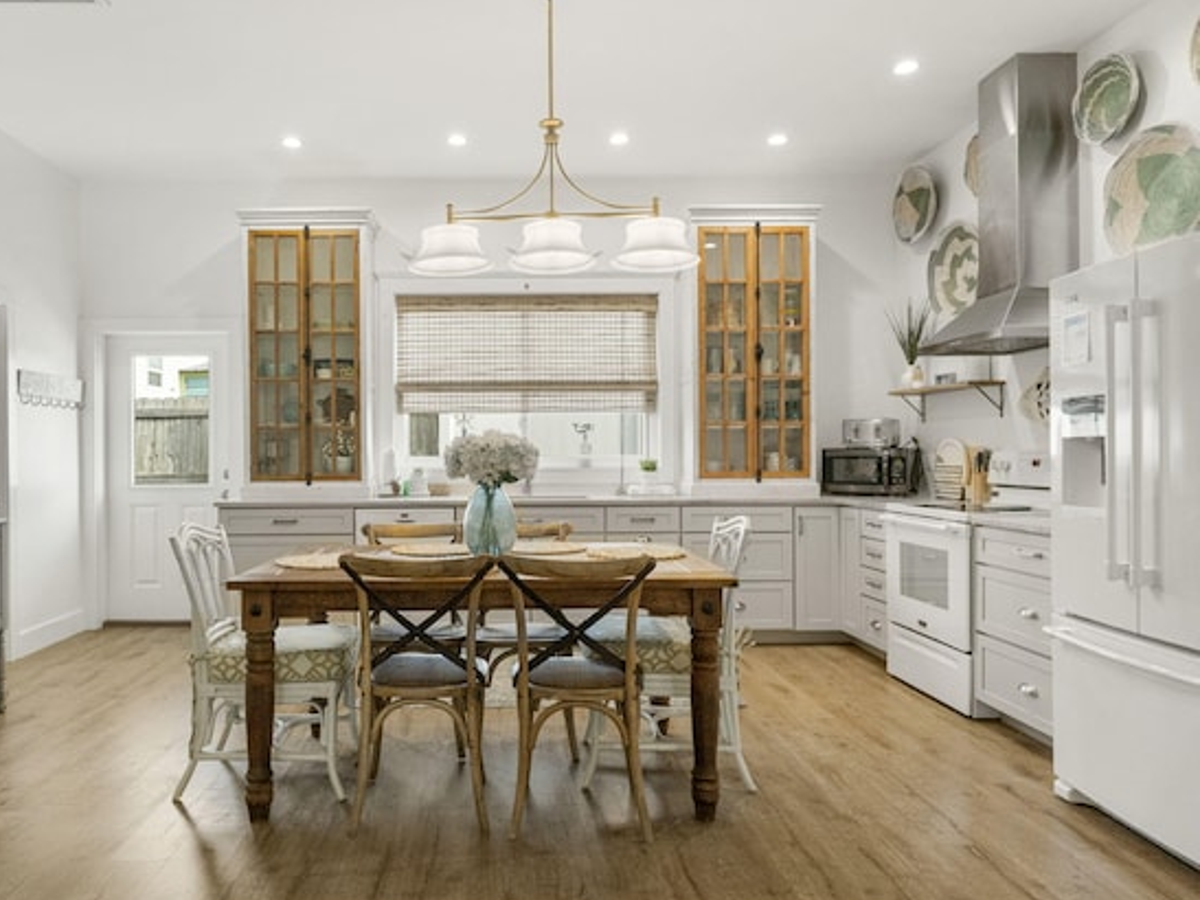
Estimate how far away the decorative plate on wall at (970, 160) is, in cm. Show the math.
Opposite edges: (975, 133), (972, 195)
Actual span: about 34.7 cm
Span in the image = sqrt((975 - 972)^2 + (195 - 133)^2) = 62 px
Focal length: about 920 px
Distance from the camera = focal length * actual span / span in the image = 920 * 34.7 / 62 = 514.9 cm
